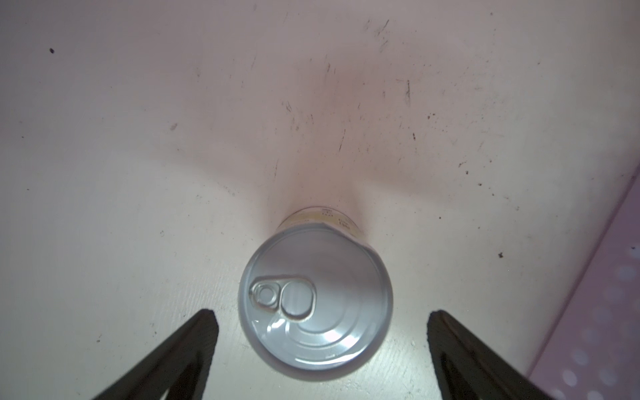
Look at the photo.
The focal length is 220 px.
Input: Estimate the can's real width, not how big it looks in the image. Tell me briefly.
Output: Edge to edge, the can spans 7.6 centimeters.
Input: Distance of the can from the lens? Tell me briefly.
Output: The camera is separated from the can by 11.0 centimeters.
